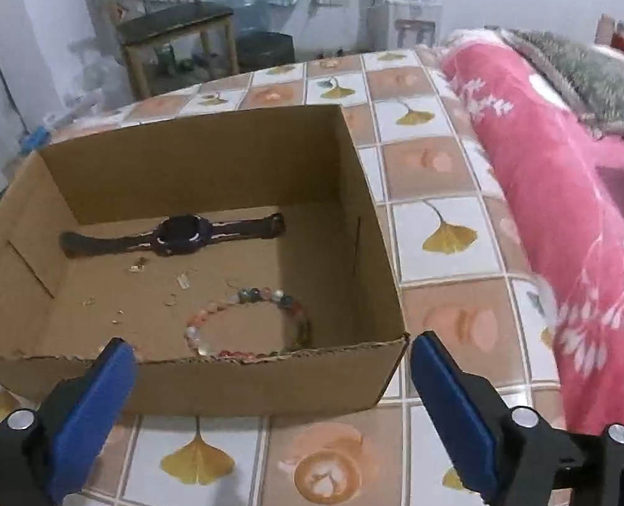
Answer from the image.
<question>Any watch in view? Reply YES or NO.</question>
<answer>YES</answer>
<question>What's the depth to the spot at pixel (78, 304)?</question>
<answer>30.6 cm</answer>
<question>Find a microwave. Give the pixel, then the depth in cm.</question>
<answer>Not in the image</answer>
